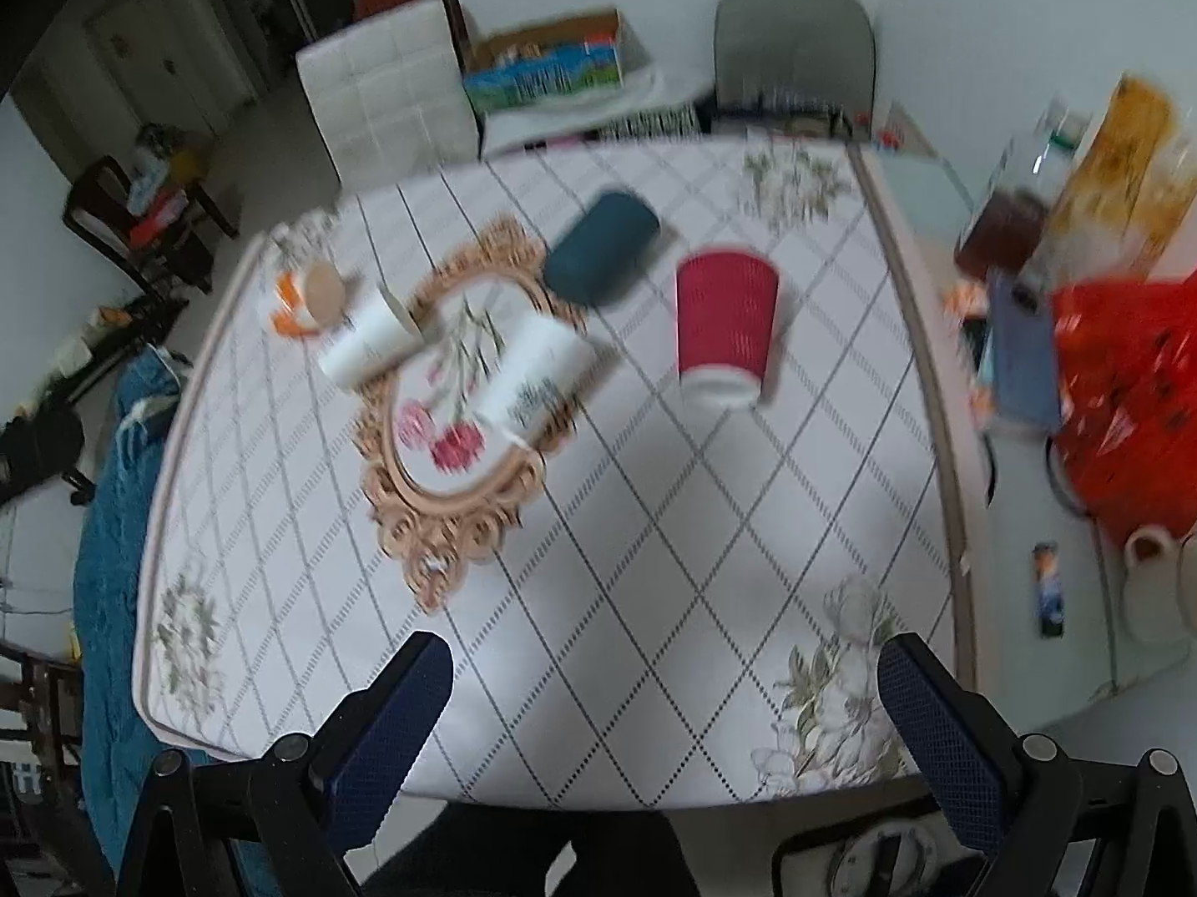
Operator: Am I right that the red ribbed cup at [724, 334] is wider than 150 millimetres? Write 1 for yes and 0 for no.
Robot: 0
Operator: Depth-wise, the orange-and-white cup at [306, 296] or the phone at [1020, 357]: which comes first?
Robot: Looks like the phone.
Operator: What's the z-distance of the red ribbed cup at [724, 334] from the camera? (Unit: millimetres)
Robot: Close to 347 millimetres.
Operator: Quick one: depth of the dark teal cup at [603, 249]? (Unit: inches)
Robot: That's 15.6 inches.
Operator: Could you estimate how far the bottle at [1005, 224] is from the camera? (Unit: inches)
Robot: I'd say 14.6 inches.
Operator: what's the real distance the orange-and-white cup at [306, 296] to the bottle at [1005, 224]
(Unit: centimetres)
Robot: approx 70.1 centimetres
